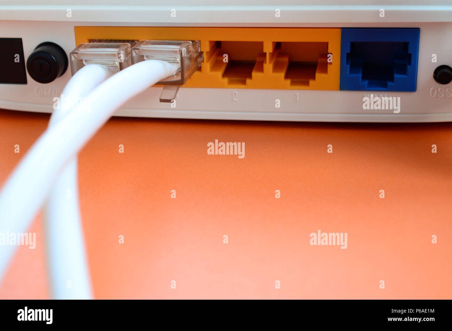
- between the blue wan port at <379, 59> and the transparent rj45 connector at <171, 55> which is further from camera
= blue wan port
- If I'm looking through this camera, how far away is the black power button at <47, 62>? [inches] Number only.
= 6.4
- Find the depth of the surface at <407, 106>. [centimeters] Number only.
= 16.4
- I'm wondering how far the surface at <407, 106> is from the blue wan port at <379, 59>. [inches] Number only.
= 0.5
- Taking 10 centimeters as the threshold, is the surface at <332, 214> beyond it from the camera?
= yes
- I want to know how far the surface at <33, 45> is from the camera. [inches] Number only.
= 6.7
